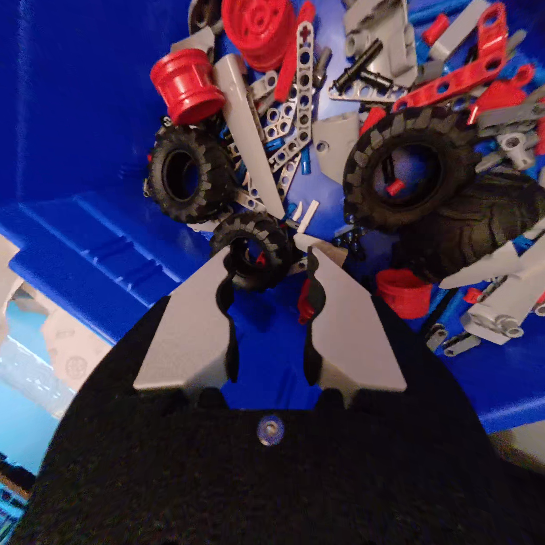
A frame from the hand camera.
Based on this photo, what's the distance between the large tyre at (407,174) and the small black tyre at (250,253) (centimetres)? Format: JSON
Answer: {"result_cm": 11.3}
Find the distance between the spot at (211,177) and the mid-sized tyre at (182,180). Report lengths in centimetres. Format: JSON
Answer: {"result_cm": 4.1}
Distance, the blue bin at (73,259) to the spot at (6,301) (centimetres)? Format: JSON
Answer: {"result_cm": 20.0}
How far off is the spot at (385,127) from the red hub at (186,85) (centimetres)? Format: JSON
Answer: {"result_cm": 9.3}
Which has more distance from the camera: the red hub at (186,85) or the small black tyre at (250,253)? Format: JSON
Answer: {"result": "small black tyre"}
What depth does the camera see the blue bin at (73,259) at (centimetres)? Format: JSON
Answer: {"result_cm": 12.1}
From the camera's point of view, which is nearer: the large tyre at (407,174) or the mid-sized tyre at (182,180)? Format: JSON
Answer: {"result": "large tyre"}
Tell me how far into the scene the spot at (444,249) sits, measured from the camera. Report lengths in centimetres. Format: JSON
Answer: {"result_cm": 9.7}
